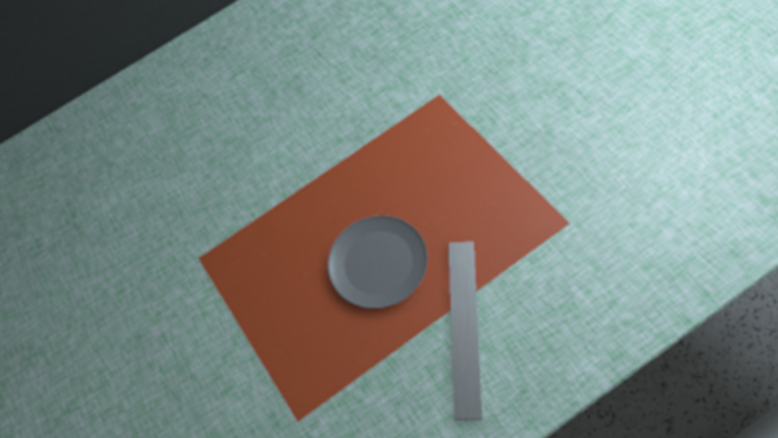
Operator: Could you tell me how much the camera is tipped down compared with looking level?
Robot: 61°
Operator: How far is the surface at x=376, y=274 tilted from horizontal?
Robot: 0°
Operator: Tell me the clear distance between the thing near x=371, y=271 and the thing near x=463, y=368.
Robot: 3cm
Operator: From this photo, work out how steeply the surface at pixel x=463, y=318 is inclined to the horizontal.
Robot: 0°
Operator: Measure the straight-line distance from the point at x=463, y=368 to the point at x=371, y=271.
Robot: 19cm
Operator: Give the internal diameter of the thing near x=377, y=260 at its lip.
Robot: 14cm
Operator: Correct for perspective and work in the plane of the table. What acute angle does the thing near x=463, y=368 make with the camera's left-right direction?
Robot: 89°
